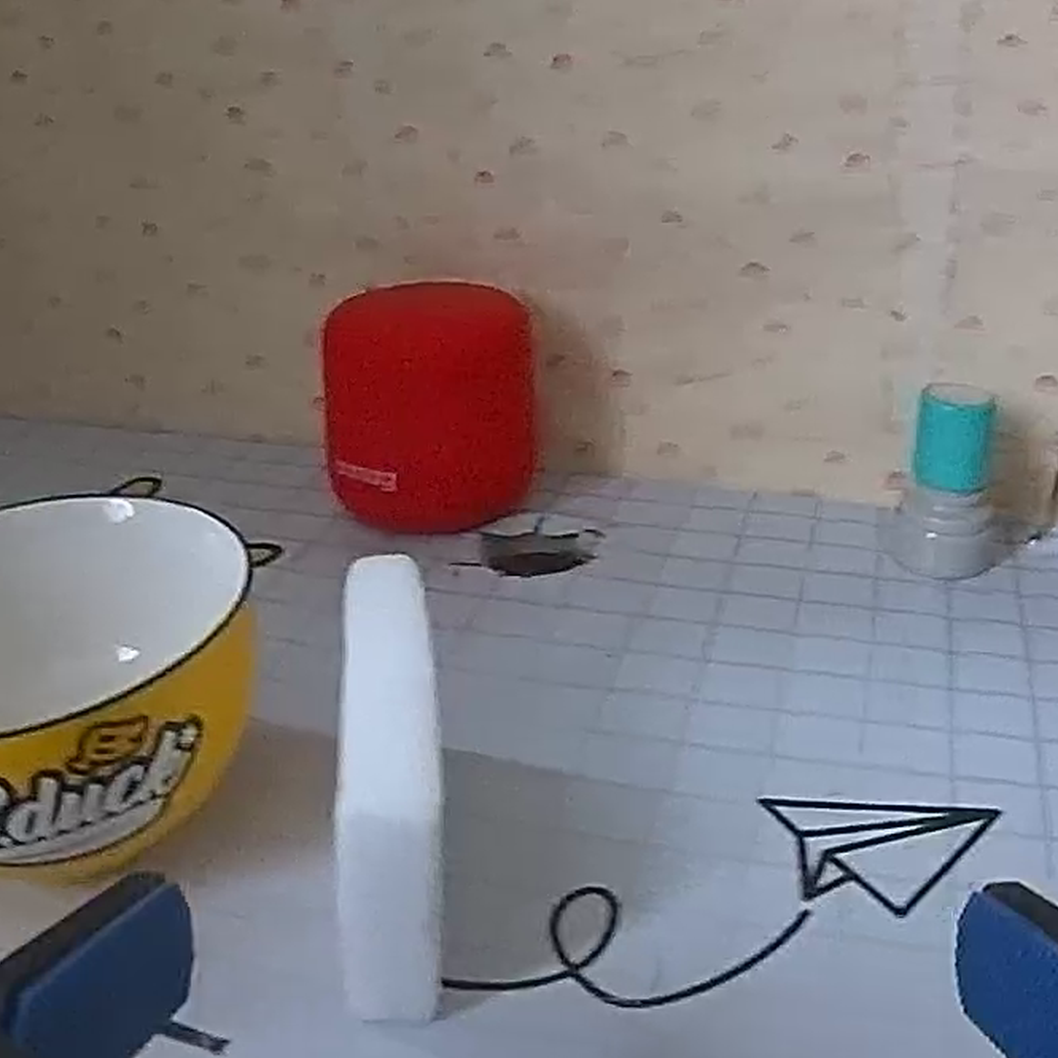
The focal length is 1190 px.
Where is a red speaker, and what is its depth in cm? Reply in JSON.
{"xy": [422, 365], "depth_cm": 40.4}
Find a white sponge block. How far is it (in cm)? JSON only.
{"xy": [387, 824], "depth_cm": 21.3}
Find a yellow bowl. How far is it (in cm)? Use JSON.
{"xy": [24, 688], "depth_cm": 29.6}
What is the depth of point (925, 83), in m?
0.367
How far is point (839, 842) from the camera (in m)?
0.286
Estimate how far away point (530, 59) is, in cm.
40.1
